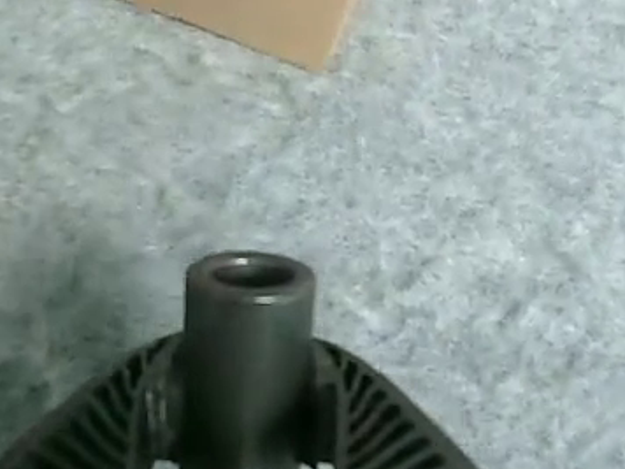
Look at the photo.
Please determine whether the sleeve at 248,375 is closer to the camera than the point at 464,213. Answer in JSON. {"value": true}
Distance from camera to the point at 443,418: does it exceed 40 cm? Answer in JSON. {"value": false}
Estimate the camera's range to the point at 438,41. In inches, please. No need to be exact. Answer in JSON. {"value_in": 10}
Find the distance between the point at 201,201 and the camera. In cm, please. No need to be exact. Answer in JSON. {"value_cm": 21}
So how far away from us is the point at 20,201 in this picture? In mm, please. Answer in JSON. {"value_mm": 200}
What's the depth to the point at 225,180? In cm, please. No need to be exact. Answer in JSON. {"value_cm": 22}
